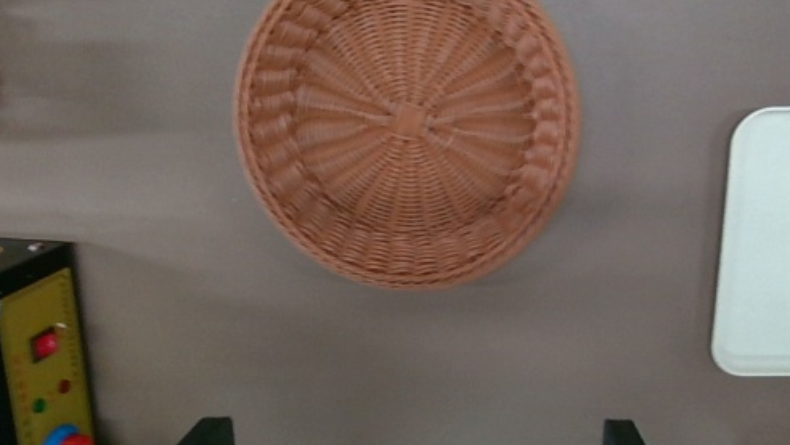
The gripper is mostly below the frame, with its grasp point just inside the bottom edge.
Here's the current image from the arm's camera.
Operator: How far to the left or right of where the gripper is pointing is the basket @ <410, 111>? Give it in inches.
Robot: With respect to the gripper tips, the lateral displacement of the basket @ <410, 111> is 1.5 in to the left.
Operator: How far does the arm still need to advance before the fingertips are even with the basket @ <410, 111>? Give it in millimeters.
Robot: Projected onto the approach axis, the distance from the fingertips to the basket @ <410, 111> comes to 420 mm.
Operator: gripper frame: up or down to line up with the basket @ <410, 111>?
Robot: In the gripper's own frame, pointing straight at the basket @ <410, 111> requires the gripper to move up.
